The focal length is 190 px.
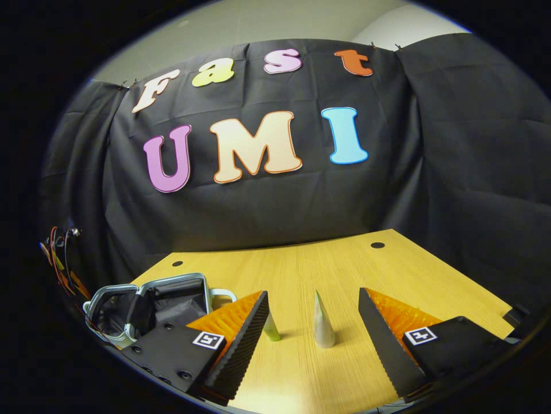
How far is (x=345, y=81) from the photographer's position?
0.656 meters

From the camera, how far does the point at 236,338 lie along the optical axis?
0.245ft

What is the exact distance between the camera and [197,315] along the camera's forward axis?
351mm

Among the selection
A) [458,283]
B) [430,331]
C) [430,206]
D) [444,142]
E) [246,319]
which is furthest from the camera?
[430,206]

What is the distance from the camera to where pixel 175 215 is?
791 millimetres

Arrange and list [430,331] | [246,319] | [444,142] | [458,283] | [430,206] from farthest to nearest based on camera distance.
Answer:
[430,206]
[444,142]
[458,283]
[246,319]
[430,331]

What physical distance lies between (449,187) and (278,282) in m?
0.842

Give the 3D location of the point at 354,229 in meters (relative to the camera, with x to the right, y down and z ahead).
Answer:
(0.345, 0.113, 0.747)

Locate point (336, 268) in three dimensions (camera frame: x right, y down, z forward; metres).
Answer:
(0.183, 0.219, 0.523)

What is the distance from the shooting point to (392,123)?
65.4 centimetres

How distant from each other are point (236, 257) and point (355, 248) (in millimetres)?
474

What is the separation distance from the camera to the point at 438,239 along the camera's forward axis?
0.627 meters

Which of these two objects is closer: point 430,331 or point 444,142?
point 430,331

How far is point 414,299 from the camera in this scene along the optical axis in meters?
0.283

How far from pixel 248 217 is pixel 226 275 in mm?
289

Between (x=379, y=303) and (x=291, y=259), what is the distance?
1.826ft

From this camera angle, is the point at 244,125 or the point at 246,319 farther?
the point at 244,125

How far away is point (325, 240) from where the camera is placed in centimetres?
75.8

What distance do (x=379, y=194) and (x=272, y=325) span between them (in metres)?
0.709

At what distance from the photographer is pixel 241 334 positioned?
0.264 feet

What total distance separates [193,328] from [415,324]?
0.130 m

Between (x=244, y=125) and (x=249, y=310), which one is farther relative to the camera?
(x=244, y=125)

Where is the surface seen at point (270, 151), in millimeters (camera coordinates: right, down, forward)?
(-27, -254, 723)
